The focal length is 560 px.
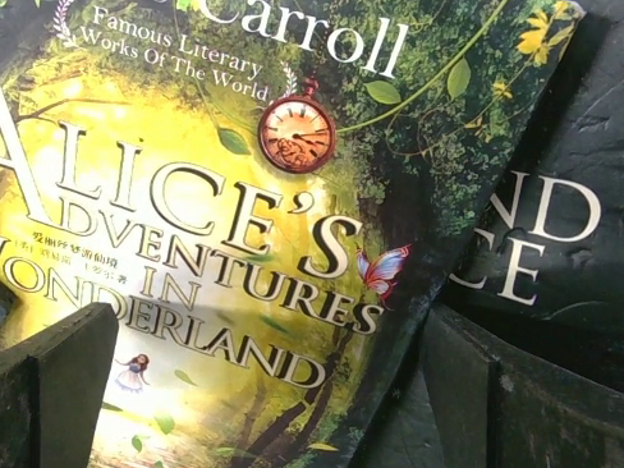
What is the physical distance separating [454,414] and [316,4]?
3.57 inches

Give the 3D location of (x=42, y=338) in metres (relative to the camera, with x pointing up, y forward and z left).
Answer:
(-0.022, 0.112, 0.056)

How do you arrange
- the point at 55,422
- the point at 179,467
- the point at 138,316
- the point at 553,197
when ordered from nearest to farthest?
the point at 55,422
the point at 553,197
the point at 138,316
the point at 179,467

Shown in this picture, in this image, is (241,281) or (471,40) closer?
(471,40)

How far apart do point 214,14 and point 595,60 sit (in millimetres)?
80

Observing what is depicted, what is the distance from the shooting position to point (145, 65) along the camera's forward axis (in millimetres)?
121

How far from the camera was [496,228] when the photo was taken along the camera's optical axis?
0.14 metres

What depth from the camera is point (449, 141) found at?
0.12 metres

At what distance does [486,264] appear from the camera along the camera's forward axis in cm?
14.0

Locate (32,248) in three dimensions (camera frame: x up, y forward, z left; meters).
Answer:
(-0.004, 0.146, 0.076)

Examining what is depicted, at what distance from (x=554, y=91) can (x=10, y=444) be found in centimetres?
12.8

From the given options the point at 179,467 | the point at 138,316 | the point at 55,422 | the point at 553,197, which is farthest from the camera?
the point at 179,467

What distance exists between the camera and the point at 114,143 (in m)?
0.13

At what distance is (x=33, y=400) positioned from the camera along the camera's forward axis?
0.10 meters

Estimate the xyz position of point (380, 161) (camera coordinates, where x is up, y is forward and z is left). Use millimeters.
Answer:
(16, 124, -15)

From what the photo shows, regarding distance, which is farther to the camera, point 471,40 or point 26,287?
point 26,287

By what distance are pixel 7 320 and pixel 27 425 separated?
0.07 metres

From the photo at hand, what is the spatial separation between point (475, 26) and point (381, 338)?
3.01 inches

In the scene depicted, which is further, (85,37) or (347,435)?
(347,435)

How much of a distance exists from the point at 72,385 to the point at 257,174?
62mm

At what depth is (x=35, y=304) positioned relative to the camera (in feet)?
0.51

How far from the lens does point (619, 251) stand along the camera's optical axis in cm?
12.3

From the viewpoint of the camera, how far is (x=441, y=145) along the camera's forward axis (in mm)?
122
